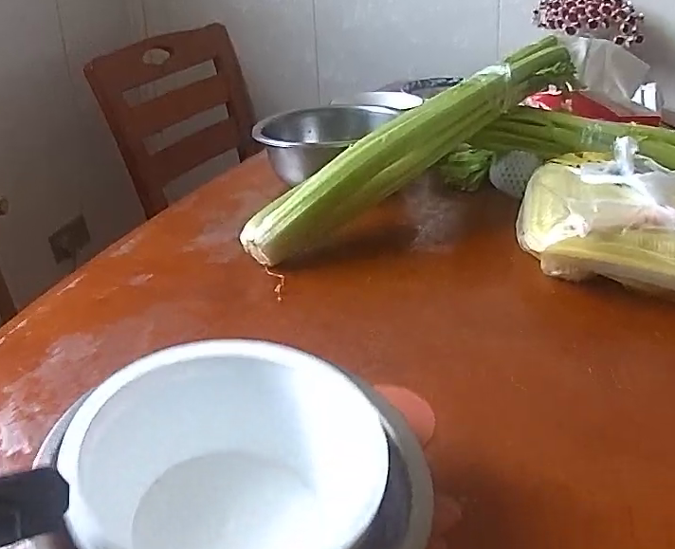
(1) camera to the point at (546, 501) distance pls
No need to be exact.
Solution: 25 centimetres.
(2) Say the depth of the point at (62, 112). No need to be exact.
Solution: 119 centimetres.
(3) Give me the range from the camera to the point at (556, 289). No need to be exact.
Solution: 41 centimetres.
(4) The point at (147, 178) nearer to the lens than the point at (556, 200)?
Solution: No.
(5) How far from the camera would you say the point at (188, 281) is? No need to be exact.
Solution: 45 centimetres.
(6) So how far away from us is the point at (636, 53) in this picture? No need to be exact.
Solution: 97 centimetres.
